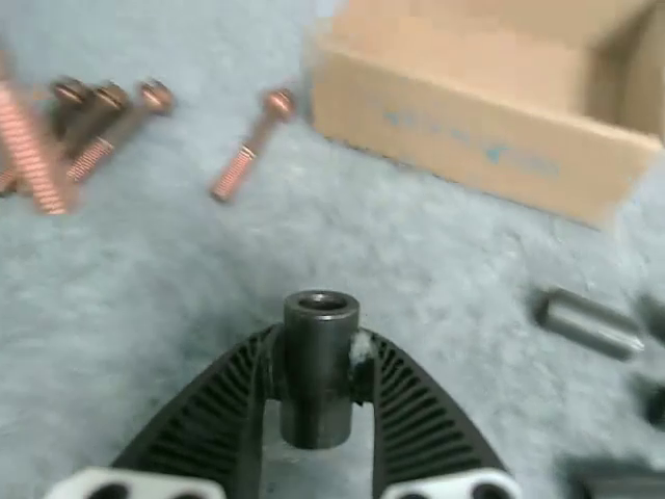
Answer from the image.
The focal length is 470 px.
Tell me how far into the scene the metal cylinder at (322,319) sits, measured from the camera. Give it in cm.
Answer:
About 11 cm.
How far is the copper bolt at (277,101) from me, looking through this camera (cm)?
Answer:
I'd say 25 cm.
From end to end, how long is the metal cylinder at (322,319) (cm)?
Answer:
It's about 4 cm long.
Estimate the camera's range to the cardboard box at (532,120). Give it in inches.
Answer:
The camera is 8 in from the cardboard box at (532,120).
